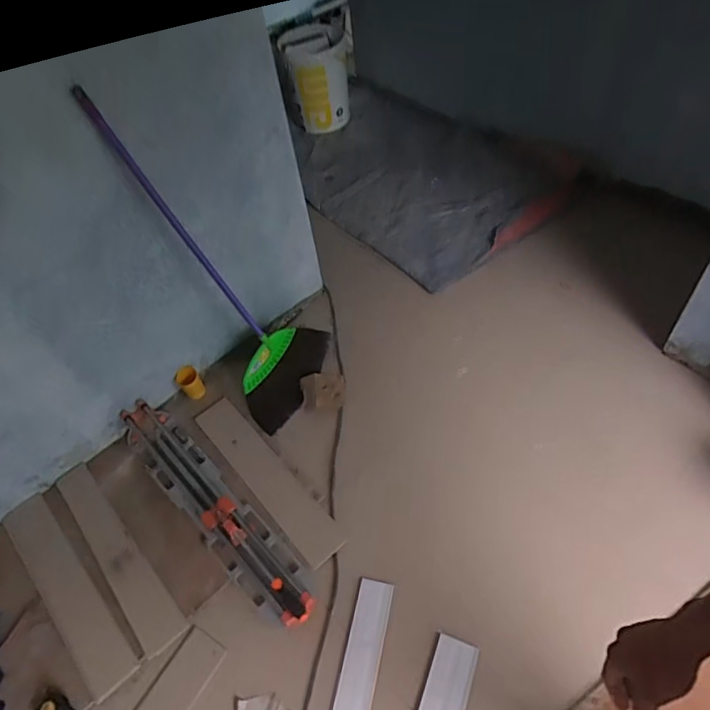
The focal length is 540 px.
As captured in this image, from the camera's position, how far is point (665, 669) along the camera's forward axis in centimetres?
56.1

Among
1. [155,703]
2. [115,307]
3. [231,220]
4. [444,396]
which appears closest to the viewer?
[155,703]

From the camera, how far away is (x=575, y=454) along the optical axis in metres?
1.59

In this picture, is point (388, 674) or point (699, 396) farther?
point (699, 396)

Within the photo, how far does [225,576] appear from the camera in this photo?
133.4 cm

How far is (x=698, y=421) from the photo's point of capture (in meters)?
1.53

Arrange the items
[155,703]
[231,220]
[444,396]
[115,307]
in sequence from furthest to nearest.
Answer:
[444,396], [231,220], [115,307], [155,703]

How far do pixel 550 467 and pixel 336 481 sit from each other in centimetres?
62.9

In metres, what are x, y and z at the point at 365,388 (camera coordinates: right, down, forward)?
(0.031, 0.100, 1.644)

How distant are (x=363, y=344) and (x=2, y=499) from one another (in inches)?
42.57

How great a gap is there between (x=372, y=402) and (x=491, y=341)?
458mm

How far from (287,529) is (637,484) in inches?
38.12

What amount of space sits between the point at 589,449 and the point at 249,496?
97.8cm

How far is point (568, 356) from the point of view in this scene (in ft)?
5.74

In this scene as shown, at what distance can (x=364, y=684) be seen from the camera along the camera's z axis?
47.17 inches

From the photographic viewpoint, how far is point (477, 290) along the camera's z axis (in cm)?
189.9

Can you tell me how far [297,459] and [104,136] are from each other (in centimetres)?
88.8

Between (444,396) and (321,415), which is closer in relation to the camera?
(321,415)

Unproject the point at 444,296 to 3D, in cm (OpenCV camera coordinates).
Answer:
(31.4, -20.5, 190.1)

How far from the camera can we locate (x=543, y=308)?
6.102ft

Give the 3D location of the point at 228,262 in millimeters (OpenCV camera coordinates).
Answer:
(-366, -267, 1576)

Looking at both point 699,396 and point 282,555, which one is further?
point 699,396

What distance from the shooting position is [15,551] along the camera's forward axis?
1425 mm
